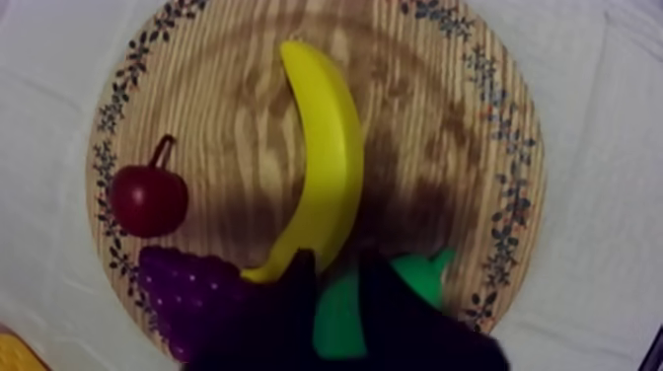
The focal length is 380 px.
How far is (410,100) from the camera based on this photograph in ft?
0.79

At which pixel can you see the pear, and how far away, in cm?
(340, 317), 20.6 cm

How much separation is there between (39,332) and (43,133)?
19.7 cm

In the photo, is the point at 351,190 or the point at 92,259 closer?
the point at 351,190

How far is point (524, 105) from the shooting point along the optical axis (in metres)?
0.22

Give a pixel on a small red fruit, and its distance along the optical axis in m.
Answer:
[149,200], 0.224 m

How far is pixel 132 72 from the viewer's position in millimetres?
256

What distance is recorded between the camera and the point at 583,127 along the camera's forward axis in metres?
0.23

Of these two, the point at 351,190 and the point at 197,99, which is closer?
the point at 351,190

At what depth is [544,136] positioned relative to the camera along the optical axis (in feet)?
0.76

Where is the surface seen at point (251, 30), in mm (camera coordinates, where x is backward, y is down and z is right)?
(-251, -112, -57)

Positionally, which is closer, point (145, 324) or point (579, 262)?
point (579, 262)

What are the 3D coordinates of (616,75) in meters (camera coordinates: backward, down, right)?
(-0.220, -0.086, 0.216)

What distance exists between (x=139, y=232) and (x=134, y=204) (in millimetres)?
20

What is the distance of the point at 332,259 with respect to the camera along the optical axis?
0.814 ft

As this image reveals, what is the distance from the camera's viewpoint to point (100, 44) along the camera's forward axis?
0.893ft

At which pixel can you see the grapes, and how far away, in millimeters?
[187, 290], 233 millimeters

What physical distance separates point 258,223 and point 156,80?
133 millimetres

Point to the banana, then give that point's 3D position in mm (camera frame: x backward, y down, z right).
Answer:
(321,168), at (-218, -12, -6)

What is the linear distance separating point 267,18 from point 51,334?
34.9 cm

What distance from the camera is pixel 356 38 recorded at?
243 millimetres

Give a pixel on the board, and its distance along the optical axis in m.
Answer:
(445, 119), 0.237 m
